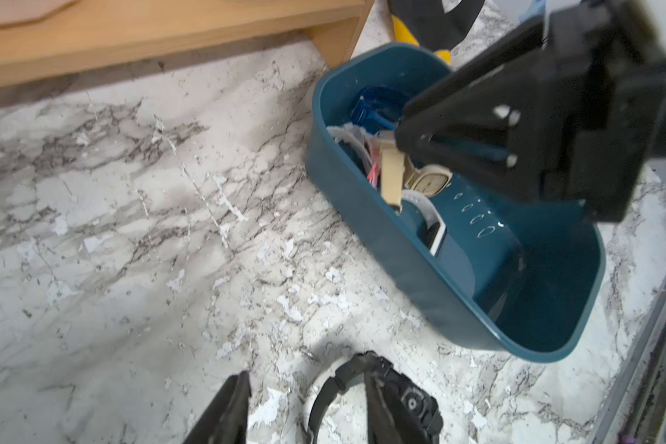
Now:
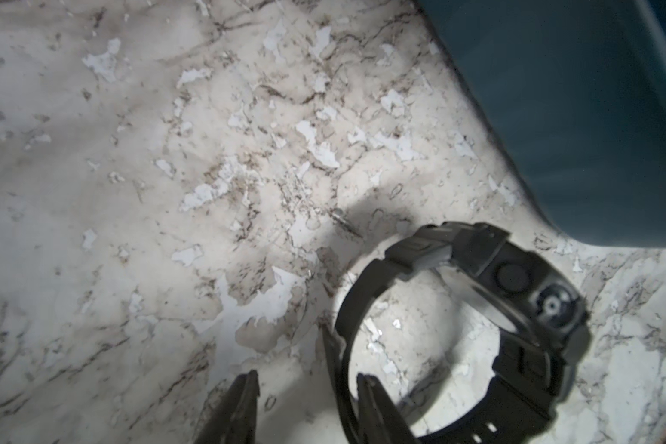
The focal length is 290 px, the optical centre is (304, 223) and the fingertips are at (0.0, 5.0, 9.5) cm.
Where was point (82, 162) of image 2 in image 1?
[165, 339]
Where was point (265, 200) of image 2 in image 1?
[261, 346]
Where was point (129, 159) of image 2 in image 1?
[188, 334]
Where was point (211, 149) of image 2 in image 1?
[231, 320]
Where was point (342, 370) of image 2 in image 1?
out of view
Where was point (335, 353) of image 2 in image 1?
[308, 442]
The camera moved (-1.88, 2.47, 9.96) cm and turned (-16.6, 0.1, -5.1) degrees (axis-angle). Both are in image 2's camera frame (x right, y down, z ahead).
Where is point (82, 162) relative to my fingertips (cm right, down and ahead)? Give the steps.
Match in image 1: (165, 339)
Lens distortion: small
With the camera's turn undone = (165, 339) rotated by (16.6, -0.1, 5.1) degrees = (168, 238)
Disparity in x = 168 − 82 = 86 px
Pixels from centre = 168 − 304 = -136 px
Depth = (focal length × move right − pixels from centre × move ahead) ÷ disparity = (290 × (-1.88) − (-136) × 9.96) ÷ 86 = (-545.2 − (-1354.56)) ÷ 86 = 809.36 ÷ 86 = 9.4 cm
Right of the camera = (x − centre x) × depth ÷ focal length = (82 − 304) × 9.4 ÷ 290 = -7.2 cm
Down from the camera = (y − centre y) × depth ÷ focal length = (162 − 223) × 9.4 ÷ 290 = -2.0 cm
From the fingertips = (right, down, depth) − fingertips = (-7.2, -2.0, 9.4) − (0.0, 5.0, 9.5) = (-7.2, -7.0, -0.1) cm
Would closing now pinch that exact spot? no
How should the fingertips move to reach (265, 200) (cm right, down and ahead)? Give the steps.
Match in image 1: (261, 346)
Lens distortion: small, but non-square pixels can throw off triangulation
Depth by eye ≈ 11.1 cm
Right of the camera = (x − centre x) × depth ÷ focal length = (265 − 304) × 11.1 ÷ 290 = -1.5 cm
Down from the camera = (y − centre y) × depth ÷ focal length = (200 − 223) × 11.1 ÷ 290 = -0.9 cm
From the fingertips = (right, down, depth) − fingertips = (-1.5, -0.9, 11.1) − (0.0, 5.0, 9.5) = (-1.5, -5.9, 1.6) cm
Would closing now pinch that exact spot? no
